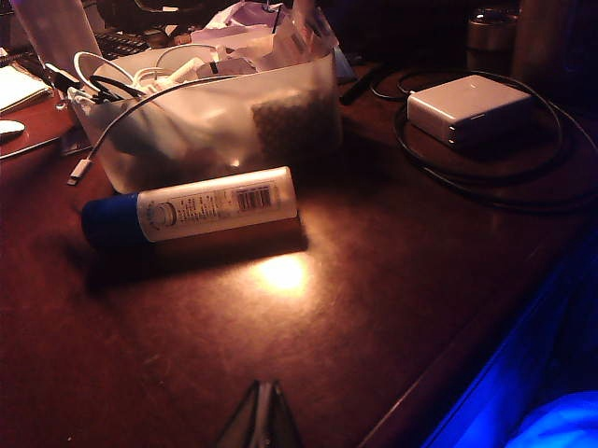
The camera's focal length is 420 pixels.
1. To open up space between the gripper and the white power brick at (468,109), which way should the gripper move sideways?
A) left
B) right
A
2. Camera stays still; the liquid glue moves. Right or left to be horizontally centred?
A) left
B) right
B
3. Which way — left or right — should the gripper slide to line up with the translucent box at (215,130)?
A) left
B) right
A
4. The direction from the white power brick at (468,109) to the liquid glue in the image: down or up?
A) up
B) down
B
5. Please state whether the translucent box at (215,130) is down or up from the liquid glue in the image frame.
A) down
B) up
B
